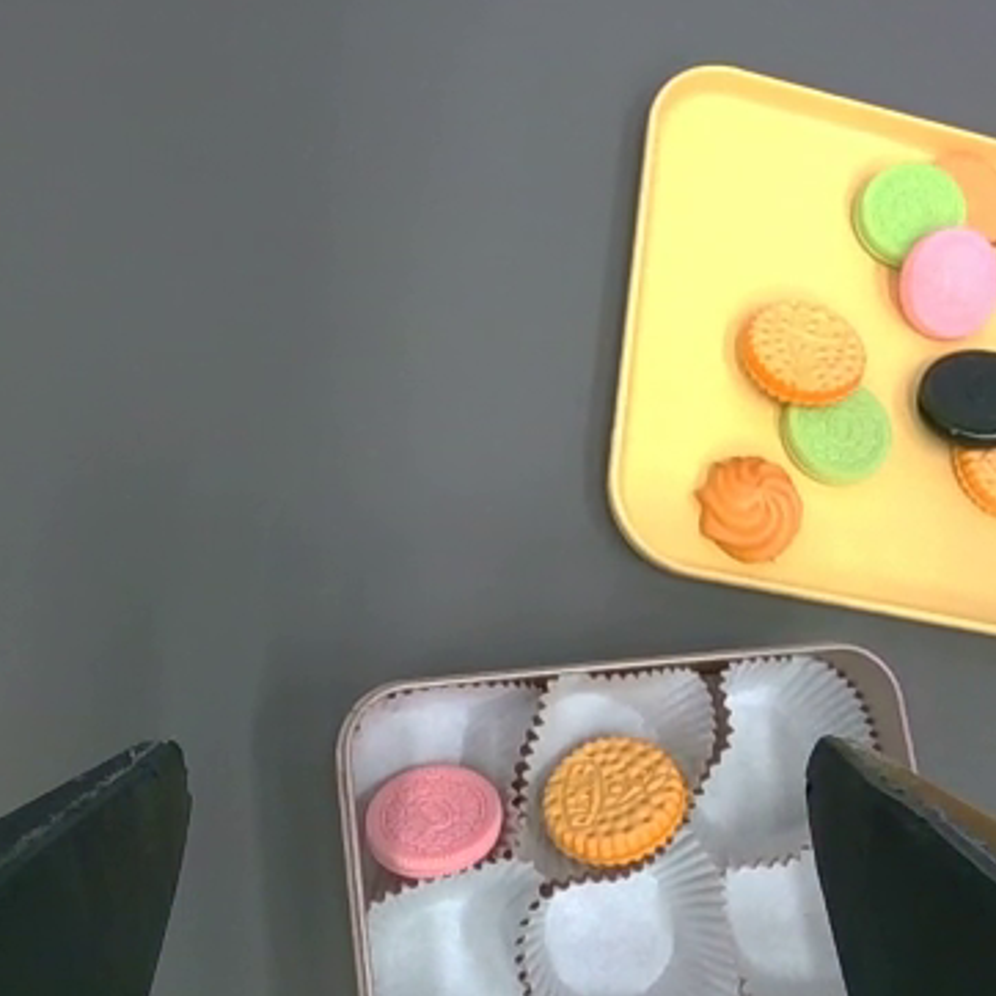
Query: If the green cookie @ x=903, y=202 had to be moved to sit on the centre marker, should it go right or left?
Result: left
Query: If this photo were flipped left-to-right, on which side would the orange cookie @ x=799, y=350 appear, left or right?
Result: left
